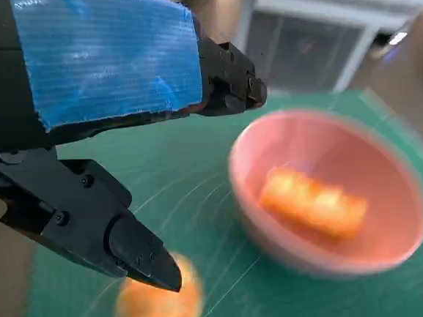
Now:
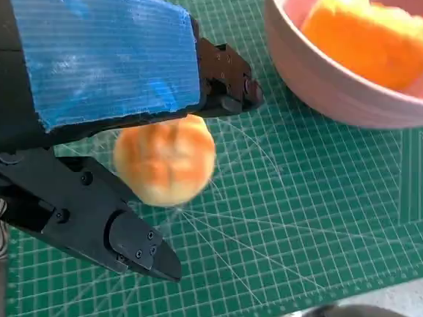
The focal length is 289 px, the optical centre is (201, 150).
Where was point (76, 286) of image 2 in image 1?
out of view
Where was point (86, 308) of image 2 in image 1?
out of view
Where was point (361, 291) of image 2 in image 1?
out of view
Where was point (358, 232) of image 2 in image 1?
out of view
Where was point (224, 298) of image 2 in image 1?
out of view
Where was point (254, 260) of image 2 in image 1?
out of view
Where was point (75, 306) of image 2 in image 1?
out of view
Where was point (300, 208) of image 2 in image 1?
out of view
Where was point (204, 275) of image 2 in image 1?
out of view
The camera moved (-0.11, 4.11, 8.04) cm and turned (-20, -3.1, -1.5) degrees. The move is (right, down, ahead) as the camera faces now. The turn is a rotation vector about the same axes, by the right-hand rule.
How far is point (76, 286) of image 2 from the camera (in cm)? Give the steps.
Same point in image 1: out of view, so can't triangulate
Depth ≈ 19.5 cm
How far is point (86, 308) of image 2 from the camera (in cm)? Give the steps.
Same point in image 1: out of view, so can't triangulate
Depth ≈ 19.0 cm
